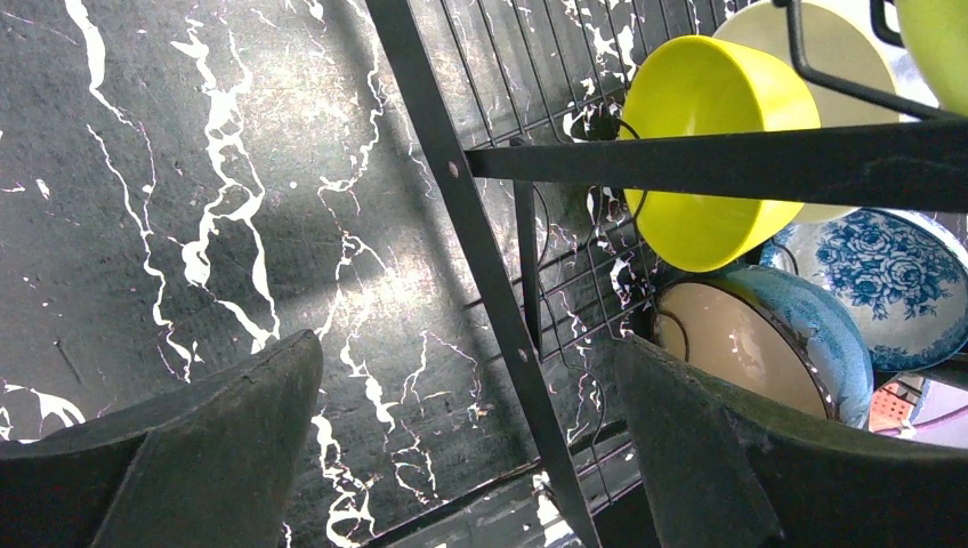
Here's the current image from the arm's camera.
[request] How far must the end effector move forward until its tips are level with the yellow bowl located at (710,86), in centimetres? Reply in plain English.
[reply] Ignoring sideways offset, the yellow bowl located at (710,86) is ahead of the fingertips along the tool axis by 15.9 cm.
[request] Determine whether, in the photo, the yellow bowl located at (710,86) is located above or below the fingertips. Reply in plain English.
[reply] In the photo, the yellow bowl located at (710,86) is above the fingertips.
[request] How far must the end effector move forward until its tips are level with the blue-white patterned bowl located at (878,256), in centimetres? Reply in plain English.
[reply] Ignoring sideways offset, the blue-white patterned bowl located at (878,256) is ahead of the fingertips along the tool axis by 14.3 cm.
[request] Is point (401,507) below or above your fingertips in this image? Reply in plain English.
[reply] Point (401,507) appears below the fingertips in the image.
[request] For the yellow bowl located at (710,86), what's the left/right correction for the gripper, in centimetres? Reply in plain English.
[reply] The lateral shift required before the jaws line up with the yellow bowl located at (710,86) is 12.5 cm to the right.
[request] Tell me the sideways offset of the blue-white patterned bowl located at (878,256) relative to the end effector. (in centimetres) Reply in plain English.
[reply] I need to move sideways to line up with the blue-white patterned bowl located at (878,256), and the move is 27.9 cm to the right.
